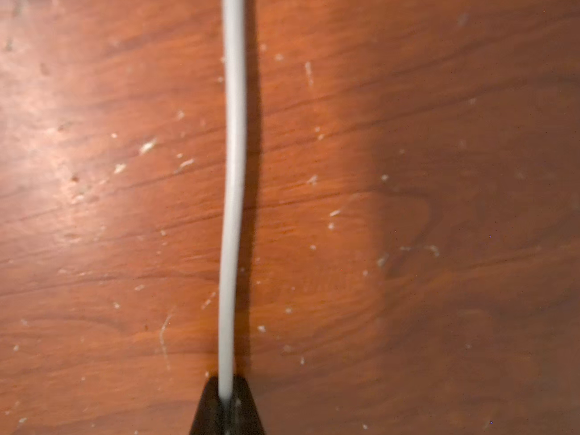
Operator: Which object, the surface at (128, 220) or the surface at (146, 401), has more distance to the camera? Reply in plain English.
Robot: The farther one is the surface at (146, 401).
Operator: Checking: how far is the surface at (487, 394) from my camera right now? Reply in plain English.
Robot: Maybe 11.5 cm.
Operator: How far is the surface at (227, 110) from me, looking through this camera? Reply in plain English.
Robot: The depth is 6.3 cm.
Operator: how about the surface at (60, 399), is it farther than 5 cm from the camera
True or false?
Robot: true
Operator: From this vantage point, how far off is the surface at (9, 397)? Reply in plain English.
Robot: 7.6 cm.
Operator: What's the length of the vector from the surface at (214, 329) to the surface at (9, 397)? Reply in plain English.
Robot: Roughly 6.9 cm.
